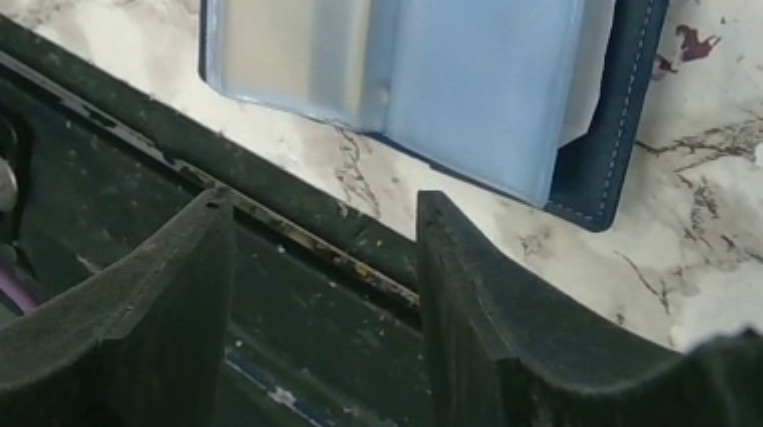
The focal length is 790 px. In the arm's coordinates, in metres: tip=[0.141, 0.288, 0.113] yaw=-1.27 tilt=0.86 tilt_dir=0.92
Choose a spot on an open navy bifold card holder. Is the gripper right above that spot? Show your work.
Open navy bifold card holder: pixel (428, 5)
Going straight down, the gripper lands at: (491, 130)
Offset right in the picture ~ -0.023 m
Offset up in the picture ~ 0.032 m
Picture right, in the arm's axes = (cos(yaw), sin(yaw)) = (cos(-1.27), sin(-1.27)) = (0.296, -0.955)
Picture up, in the arm's axes = (-sin(yaw), cos(yaw)) = (0.955, 0.296)
Move = offset right * picture right + offset up * picture up = -0.023 * (0.296, -0.955) + 0.032 * (0.955, 0.296) = (0.024, 0.031) m
Target = tip + move = (0.141, 0.288) + (0.024, 0.031) = (0.165, 0.319) m
Length of the move = sqrt(0.024**2 + 0.031**2) = 0.039 m
Lined up (within 0.02 m)? 0.039 >= 0.02, so no
